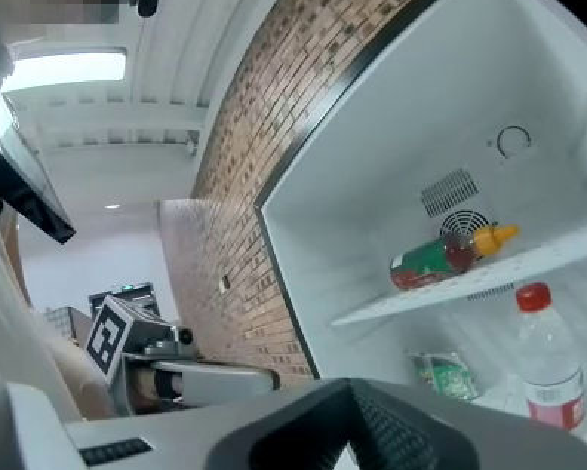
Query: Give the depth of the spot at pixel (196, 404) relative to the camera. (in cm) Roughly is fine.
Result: Maybe 14 centimeters.
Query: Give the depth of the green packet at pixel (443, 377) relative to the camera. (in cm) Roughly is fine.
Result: Maybe 25 centimeters.
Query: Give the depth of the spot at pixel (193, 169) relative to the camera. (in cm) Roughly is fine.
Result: Maybe 216 centimeters.
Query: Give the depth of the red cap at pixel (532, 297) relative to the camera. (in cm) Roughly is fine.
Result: Maybe 12 centimeters.
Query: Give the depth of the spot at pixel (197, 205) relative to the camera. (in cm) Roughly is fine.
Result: Maybe 210 centimeters.
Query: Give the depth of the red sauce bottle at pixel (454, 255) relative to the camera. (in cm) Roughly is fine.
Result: Maybe 21 centimeters.
